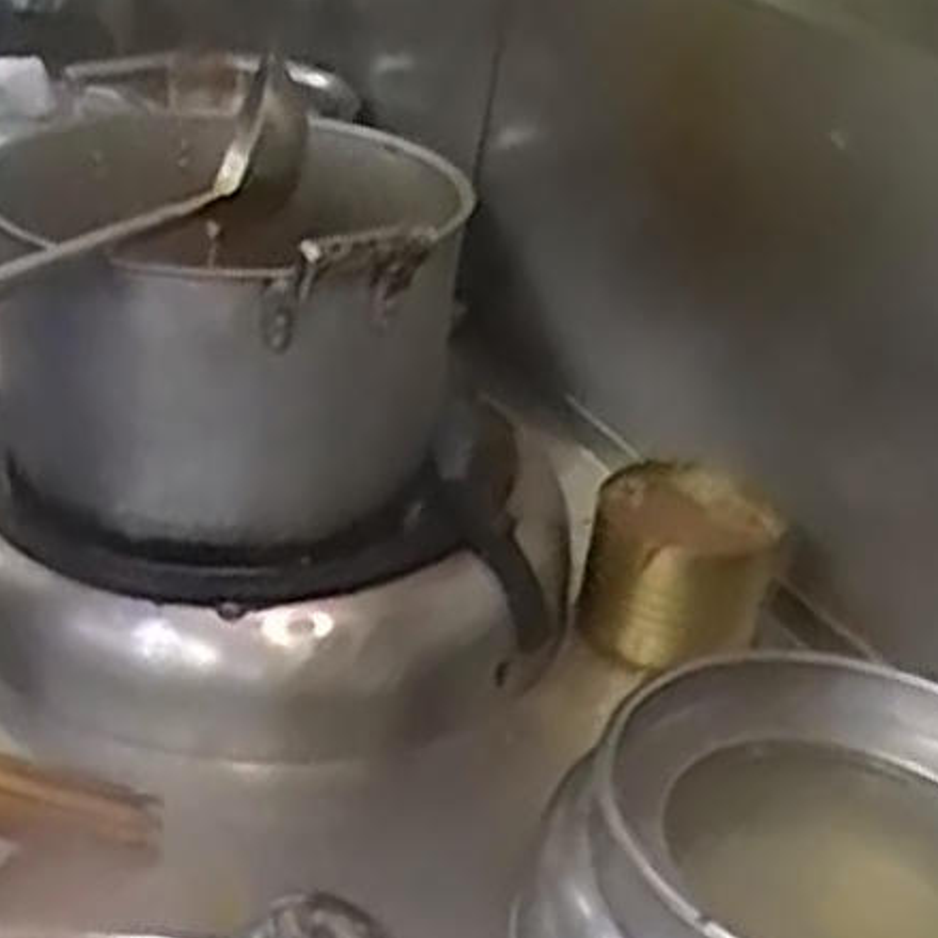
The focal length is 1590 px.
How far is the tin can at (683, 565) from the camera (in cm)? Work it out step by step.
Opposite edges: (660, 459), (660, 671)
Physical size ≈ 17.7 cm
Size in pixels = 671 - 459 = 212 px
Distance from the camera = focal length * physical size / size in pixels = 1590 * 17.7 / 212 = 132.8 cm
